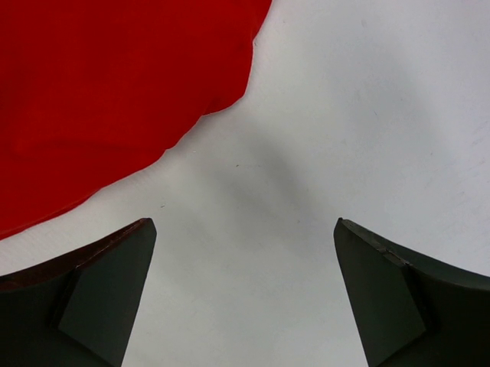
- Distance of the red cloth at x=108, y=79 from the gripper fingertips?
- 5.4 inches
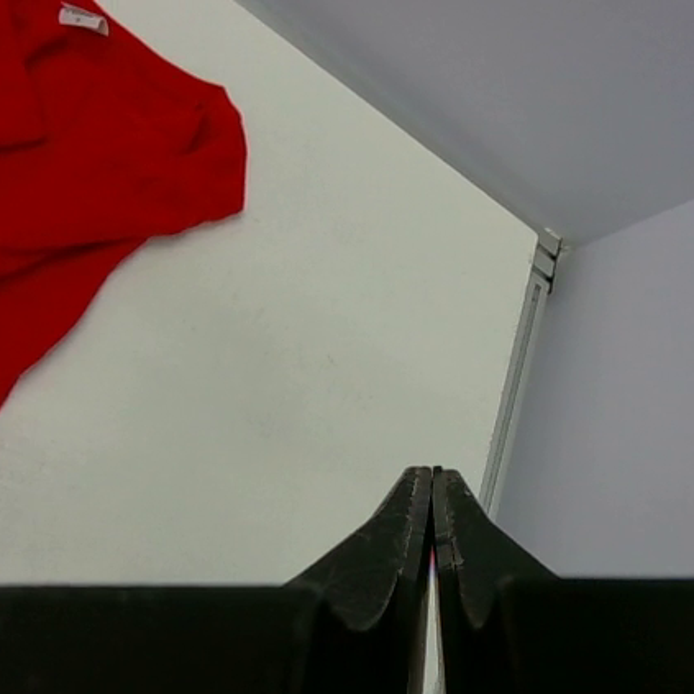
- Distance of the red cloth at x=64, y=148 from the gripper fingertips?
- 15.6 inches
